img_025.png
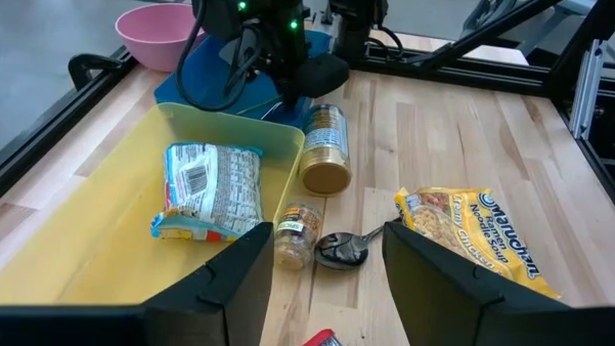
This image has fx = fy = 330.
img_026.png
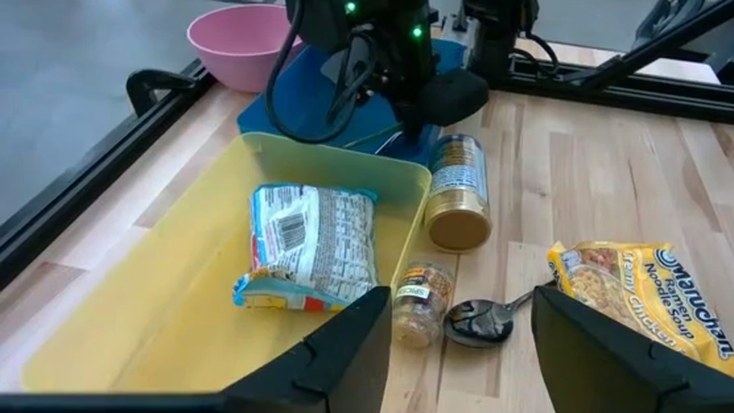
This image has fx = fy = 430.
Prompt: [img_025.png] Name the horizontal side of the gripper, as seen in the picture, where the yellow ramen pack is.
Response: right

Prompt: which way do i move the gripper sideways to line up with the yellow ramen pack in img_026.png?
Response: right

